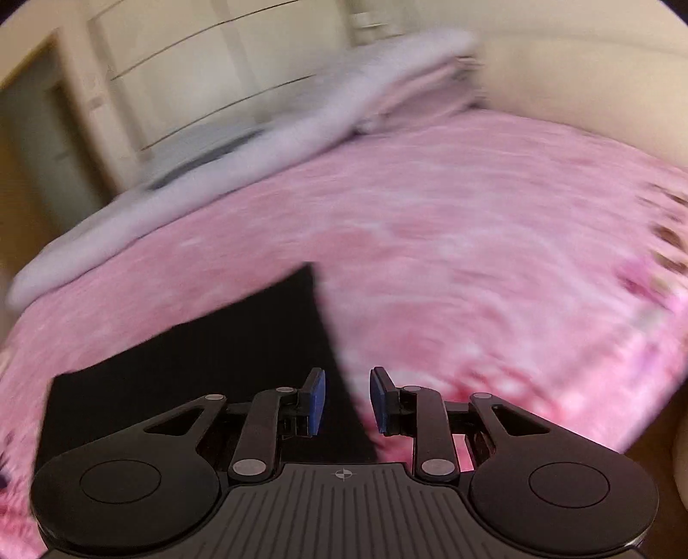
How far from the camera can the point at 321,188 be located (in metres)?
0.65

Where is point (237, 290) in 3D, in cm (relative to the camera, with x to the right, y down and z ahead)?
(-15.1, -0.9, 44.2)

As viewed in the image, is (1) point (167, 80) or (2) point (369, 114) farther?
(1) point (167, 80)

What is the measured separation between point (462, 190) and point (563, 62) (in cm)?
49.8

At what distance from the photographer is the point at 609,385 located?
0.18 metres

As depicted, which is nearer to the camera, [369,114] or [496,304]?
[496,304]

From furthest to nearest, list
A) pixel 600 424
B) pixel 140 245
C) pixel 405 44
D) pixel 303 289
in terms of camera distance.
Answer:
pixel 140 245 → pixel 405 44 → pixel 303 289 → pixel 600 424

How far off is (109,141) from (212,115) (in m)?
0.65

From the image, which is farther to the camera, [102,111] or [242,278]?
[102,111]

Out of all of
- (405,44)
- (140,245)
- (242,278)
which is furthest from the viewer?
(140,245)

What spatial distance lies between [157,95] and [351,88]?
1.45 m

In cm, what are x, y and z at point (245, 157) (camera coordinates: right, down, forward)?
(-26.1, -37.2, 77.2)

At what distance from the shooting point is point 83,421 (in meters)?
0.26

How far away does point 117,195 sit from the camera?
4.930 feet

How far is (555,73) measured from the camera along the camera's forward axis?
49.9 cm

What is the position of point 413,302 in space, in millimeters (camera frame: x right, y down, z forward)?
(69, 6, 317)

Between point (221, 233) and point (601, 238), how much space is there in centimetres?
66.4

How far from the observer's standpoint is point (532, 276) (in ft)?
0.95

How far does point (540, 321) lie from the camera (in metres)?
0.25

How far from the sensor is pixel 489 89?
28.77 inches

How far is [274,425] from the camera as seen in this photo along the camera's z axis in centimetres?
7.6

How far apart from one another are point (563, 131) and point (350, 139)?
0.58m

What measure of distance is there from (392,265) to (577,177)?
1.161 feet
